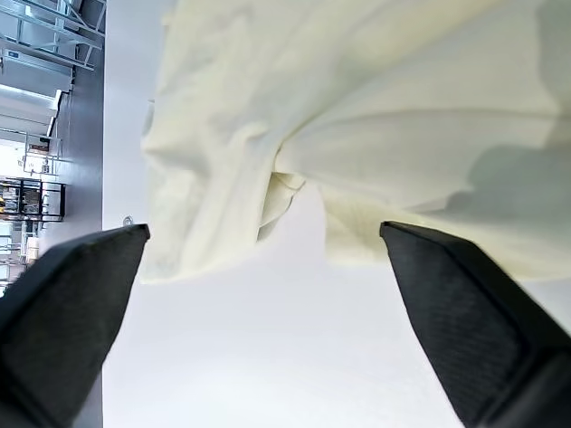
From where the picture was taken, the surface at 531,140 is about 96 millimetres away.
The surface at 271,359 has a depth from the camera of 175 millimetres.
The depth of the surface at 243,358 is 196 millimetres.
